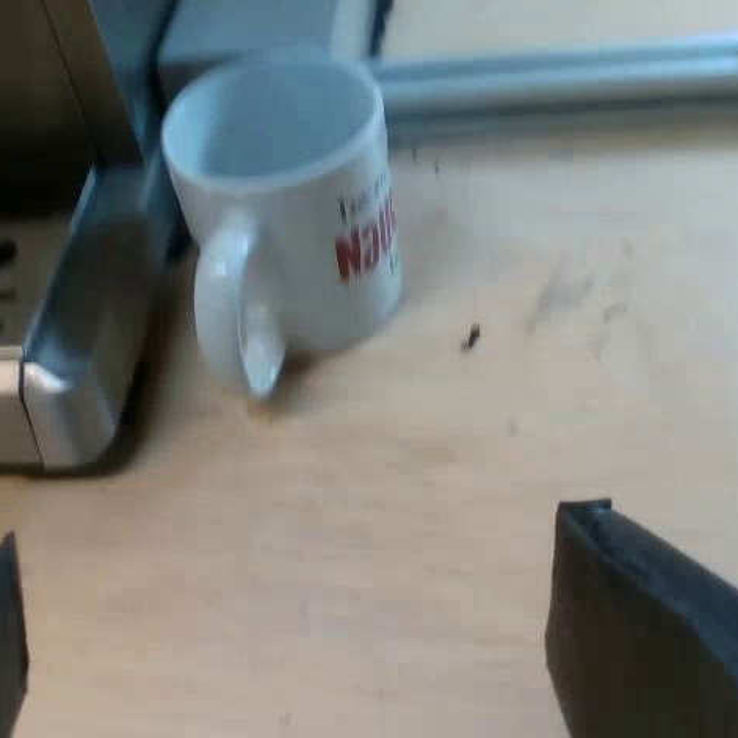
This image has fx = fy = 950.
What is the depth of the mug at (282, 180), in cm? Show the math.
Actual size ~ 11.7 cm
Edge pixels: (260, 57), (315, 354)
Size in the image = sqrt((315 - 260)**2 + (354 - 57)**2) = 302 px
Distance = focal length * actual size / size in the image = 950 * 11.7 / 302 = 36.8 cm
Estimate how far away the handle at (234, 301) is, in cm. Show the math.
Actual size ~ 6.2 cm
Edge pixels: (221, 223), (250, 394)
Size in the image = sqrt((250 - 221)**2 + (394 - 223)**2) = 173 px
Distance = focal length * actual size / size in the image = 950 * 6.2 / 173 = 34.0 cm
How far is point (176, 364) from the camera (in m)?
0.402
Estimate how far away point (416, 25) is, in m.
0.539
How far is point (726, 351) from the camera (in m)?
0.350
